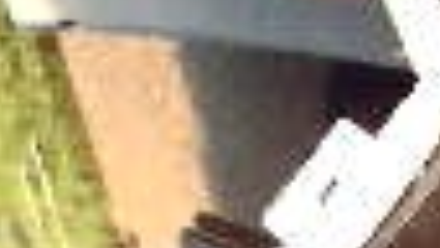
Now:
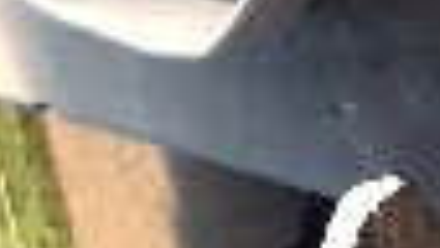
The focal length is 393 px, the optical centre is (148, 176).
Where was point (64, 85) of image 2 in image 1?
out of view
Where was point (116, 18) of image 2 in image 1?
out of view
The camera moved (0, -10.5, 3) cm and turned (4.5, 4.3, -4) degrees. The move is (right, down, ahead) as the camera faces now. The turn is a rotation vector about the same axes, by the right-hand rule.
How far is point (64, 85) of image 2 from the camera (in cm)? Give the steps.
In image 1: out of view, so can't triangulate
Depth ≈ 51.3 cm
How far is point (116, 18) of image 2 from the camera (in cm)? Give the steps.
In image 1: out of view, so can't triangulate
Depth ≈ 21.6 cm
